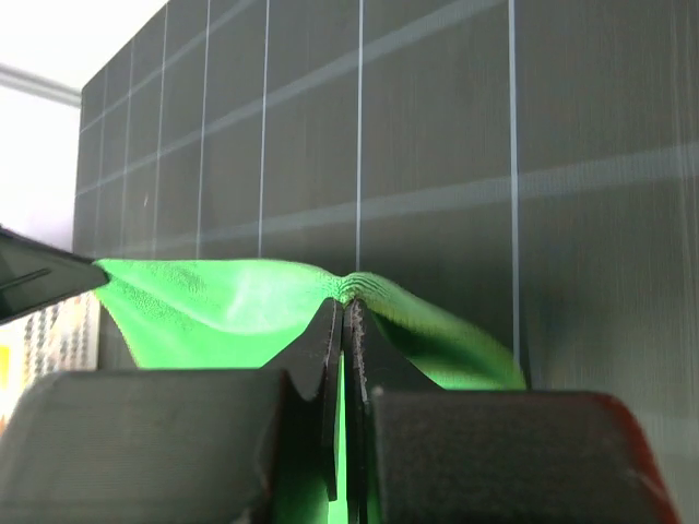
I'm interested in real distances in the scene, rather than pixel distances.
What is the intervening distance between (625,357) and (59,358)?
63.4cm

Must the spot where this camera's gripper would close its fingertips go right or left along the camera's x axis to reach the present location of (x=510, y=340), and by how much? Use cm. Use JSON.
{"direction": "right", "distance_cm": 8.1}

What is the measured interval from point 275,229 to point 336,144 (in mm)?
86

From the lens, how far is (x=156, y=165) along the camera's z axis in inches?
19.94

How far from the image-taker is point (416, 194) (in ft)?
0.83

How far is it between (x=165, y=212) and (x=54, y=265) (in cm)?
19.2

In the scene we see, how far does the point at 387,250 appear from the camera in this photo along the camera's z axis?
0.869 ft

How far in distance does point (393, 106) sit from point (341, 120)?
0.150ft

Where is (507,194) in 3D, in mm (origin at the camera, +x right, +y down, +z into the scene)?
(79, -34, 216)

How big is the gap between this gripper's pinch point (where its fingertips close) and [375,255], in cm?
12.5

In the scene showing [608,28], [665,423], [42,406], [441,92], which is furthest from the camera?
[441,92]

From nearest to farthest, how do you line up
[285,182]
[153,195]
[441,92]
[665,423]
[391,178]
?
[665,423]
[441,92]
[391,178]
[285,182]
[153,195]

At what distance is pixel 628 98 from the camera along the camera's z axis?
182 millimetres

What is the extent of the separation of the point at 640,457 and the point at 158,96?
59.2 centimetres

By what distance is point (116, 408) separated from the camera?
0.03m

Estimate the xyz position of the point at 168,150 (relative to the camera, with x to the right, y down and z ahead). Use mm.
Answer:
(-209, -127, 486)

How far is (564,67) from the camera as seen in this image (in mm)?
201

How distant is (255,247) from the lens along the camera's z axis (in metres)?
0.36

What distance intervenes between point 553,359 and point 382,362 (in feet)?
0.45

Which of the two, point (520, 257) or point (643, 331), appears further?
point (520, 257)

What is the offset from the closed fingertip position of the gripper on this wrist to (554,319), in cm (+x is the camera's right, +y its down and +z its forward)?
(9.7, 0.9, 4.7)

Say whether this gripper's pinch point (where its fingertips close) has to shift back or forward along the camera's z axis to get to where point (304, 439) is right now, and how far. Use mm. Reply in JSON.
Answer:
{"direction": "back", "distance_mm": 99}

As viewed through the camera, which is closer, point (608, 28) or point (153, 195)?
point (608, 28)

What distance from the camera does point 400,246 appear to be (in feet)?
0.85

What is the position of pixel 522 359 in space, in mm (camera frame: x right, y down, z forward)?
(83, 47, 205)

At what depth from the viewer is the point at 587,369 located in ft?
0.61

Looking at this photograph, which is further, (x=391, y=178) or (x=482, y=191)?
(x=391, y=178)
